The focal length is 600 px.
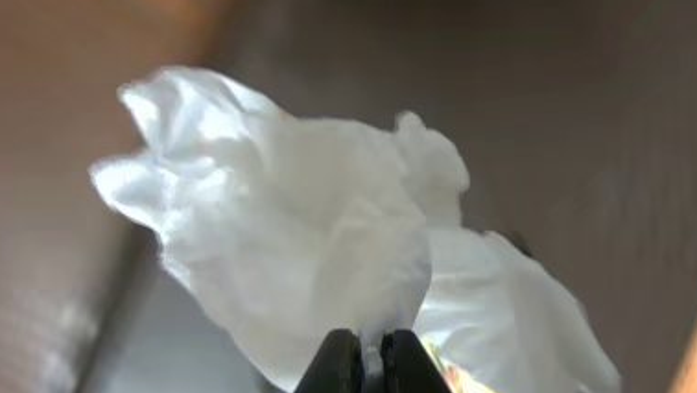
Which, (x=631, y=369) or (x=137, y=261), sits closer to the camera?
(x=137, y=261)

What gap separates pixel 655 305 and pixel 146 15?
27.0 centimetres

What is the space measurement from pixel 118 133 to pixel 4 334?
9.4 centimetres

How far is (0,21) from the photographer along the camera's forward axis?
23.7 cm

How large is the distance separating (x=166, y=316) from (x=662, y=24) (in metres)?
0.26

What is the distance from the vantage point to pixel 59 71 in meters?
0.24

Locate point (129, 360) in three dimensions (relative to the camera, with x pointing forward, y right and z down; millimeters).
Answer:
(258, -91, 68)

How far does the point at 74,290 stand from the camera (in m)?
0.25

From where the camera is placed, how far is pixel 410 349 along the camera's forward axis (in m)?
0.09

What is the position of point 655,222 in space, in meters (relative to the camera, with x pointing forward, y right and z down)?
(0.287, 0.149, 0.012)

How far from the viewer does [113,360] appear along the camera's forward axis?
0.26 metres

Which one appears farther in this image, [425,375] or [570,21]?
[570,21]

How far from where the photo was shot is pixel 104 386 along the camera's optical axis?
0.26 metres

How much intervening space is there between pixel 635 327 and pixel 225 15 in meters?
0.24

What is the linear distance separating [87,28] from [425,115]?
5.71 inches

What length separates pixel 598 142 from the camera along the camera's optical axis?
0.28 metres

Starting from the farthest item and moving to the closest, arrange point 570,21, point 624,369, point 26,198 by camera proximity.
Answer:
point 624,369, point 570,21, point 26,198

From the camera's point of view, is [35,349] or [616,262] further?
[616,262]

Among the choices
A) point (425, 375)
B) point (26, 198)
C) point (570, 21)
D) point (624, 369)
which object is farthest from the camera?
point (624, 369)

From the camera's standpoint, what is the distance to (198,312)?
25.9 cm

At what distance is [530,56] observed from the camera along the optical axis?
0.879 ft

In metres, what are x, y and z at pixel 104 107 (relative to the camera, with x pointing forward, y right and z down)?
(0.246, -0.100, -0.037)

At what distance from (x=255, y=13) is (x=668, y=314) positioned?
0.798ft
